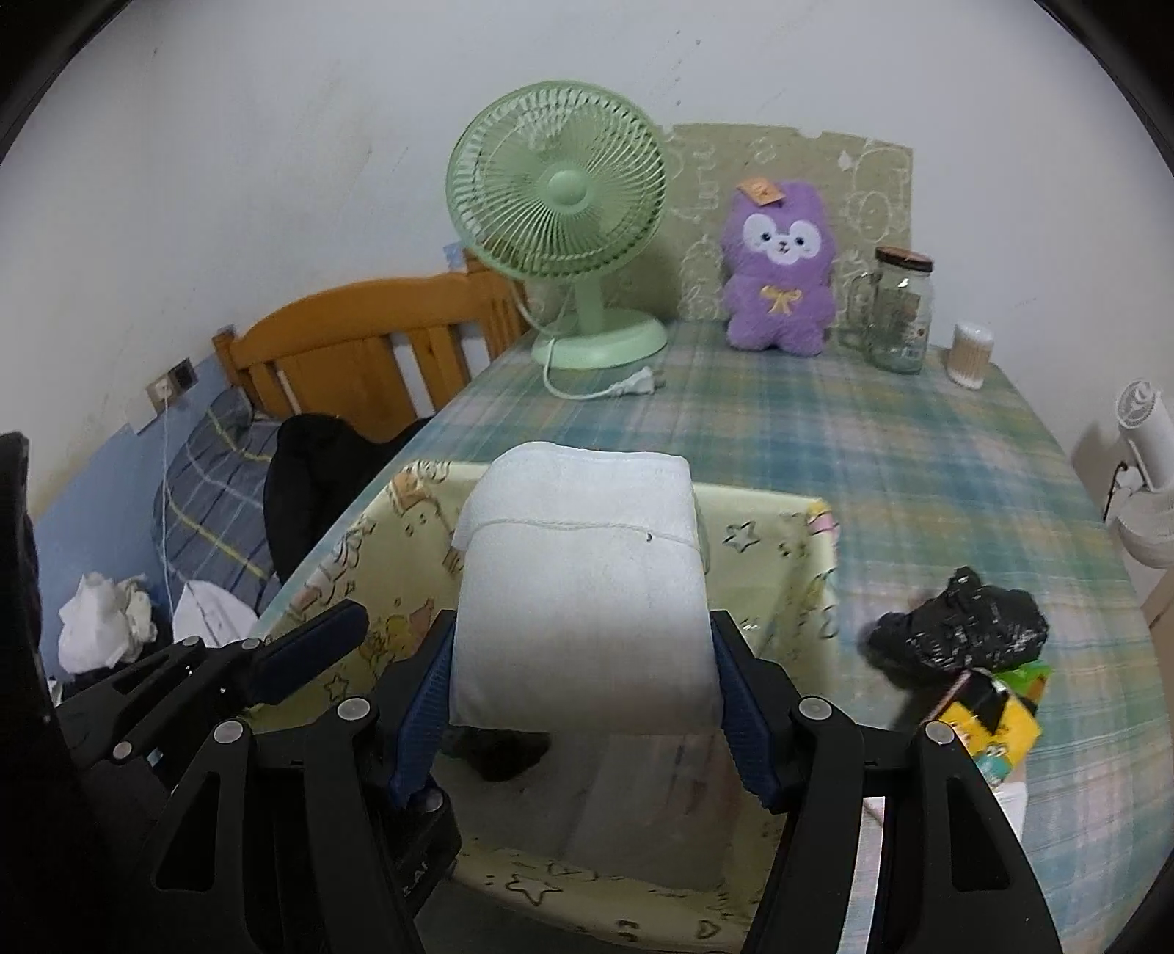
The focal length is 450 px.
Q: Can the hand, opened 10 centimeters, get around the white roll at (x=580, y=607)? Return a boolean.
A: True
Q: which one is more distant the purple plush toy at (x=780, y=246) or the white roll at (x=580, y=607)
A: purple plush toy
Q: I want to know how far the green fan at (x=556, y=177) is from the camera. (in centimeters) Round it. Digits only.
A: 32
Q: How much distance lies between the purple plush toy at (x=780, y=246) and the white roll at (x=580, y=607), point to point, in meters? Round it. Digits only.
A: 0.48
